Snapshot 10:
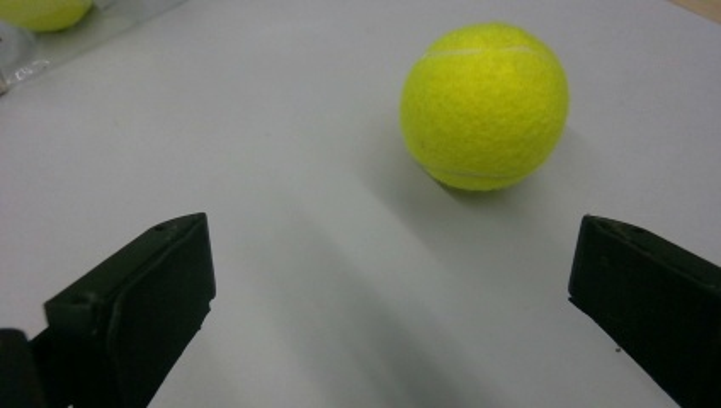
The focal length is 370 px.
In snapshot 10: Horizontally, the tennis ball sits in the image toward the right.
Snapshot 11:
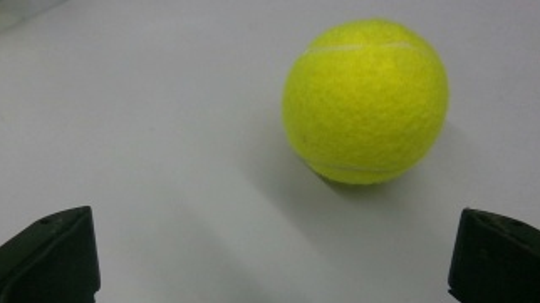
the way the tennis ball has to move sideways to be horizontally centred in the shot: left.
